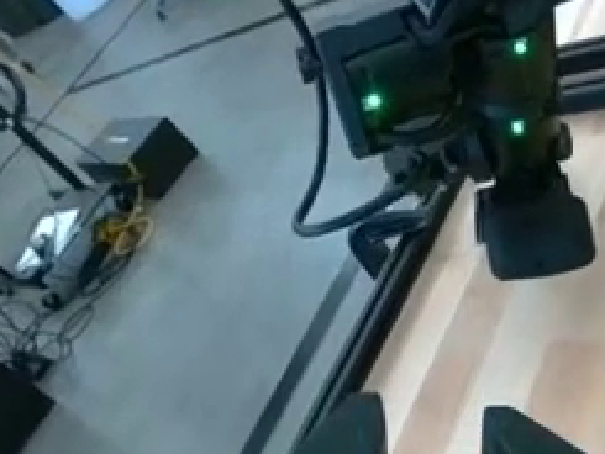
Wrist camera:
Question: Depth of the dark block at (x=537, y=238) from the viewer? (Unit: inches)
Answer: The dark block at (x=537, y=238) sits about 18.3 in away.

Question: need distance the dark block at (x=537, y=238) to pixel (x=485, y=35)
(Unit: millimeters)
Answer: Around 122 mm.

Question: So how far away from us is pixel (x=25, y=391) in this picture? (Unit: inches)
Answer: About 106.9 in from the camera.

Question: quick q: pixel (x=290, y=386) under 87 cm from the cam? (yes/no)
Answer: no

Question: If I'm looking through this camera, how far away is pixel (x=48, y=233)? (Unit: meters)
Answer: Close to 3.356 m.

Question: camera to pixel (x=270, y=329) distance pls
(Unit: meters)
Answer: Around 2.275 m.

